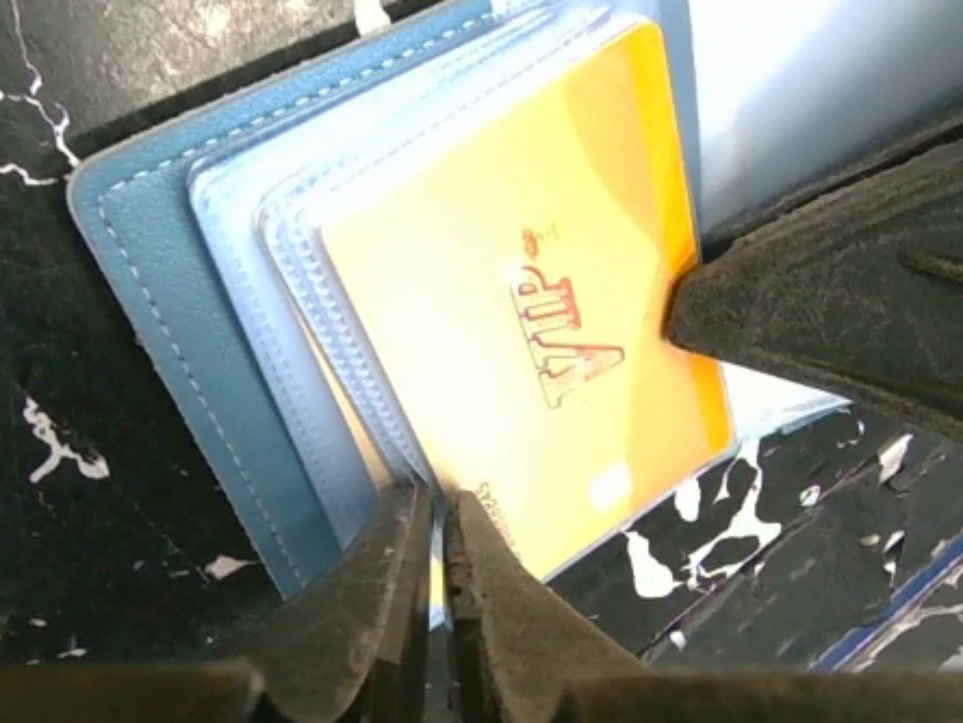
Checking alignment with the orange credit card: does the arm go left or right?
right

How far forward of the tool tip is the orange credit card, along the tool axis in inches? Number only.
0.7

